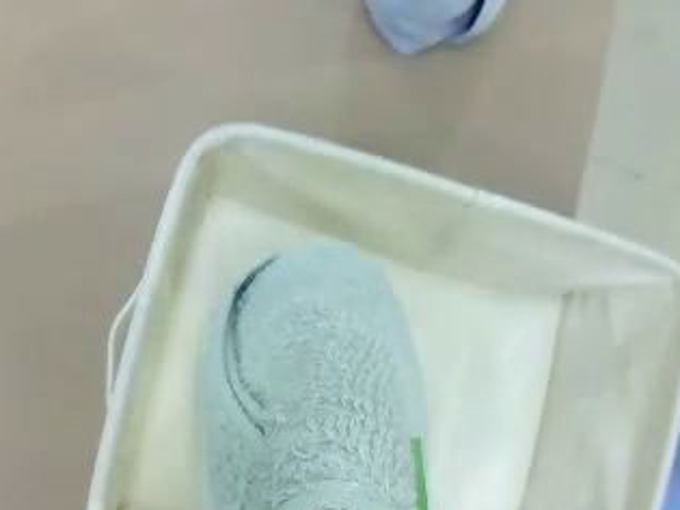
### Give the 3D distance separating the surface at x=253, y=258 and the surface at x=346, y=504. A rough figure will do.
37 cm.

### Which has the lower depth value, the surface at x=346, y=504 or the surface at x=141, y=124?
The surface at x=346, y=504.

### what's the real distance the surface at x=141, y=124 to the surface at x=55, y=305
A rough figure will do.
12 cm.

### Does the gap between the lens and the surface at x=253, y=258 exceed 21 cm?
Yes.

### Camera-to-surface at x=553, y=1 range? A rough figure will do.
54 cm.

### So is the surface at x=55, y=305 further from the camera than 85 cm, would you say?
No.

### How do the surface at x=3, y=372 and the surface at x=201, y=158 compare, which is closer to the camera?
The surface at x=201, y=158.

### What's the as-the-crow-flies distance from the surface at x=553, y=1 to the surface at x=3, y=372? A rough figure will do.
45 cm.

